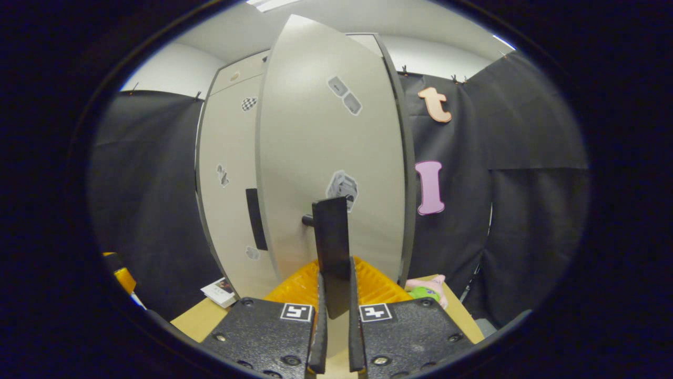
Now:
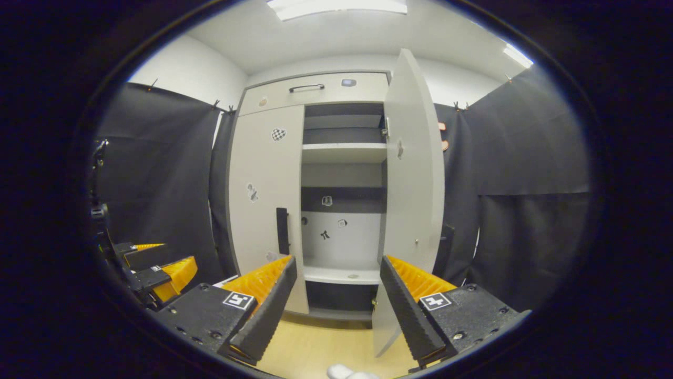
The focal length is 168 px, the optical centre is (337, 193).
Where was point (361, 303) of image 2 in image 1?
hidden
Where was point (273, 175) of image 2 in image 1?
[243, 150]
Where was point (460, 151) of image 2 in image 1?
[465, 123]
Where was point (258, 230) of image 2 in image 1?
[234, 220]
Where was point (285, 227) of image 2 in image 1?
[257, 213]
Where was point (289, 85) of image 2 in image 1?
[263, 56]
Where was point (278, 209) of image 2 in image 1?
[248, 191]
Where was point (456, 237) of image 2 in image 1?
[466, 217]
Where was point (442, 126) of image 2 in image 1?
[442, 97]
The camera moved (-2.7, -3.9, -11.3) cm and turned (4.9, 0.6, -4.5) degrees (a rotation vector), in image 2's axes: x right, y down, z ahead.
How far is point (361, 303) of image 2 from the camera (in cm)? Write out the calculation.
Same point in image 1: hidden, so can't triangulate
Depth by eye ≈ 54.8 cm
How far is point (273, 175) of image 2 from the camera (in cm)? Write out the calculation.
Same point in image 1: (243, 150)
Lens distortion: too large to triangulate
Depth by eye ≈ 44.3 cm
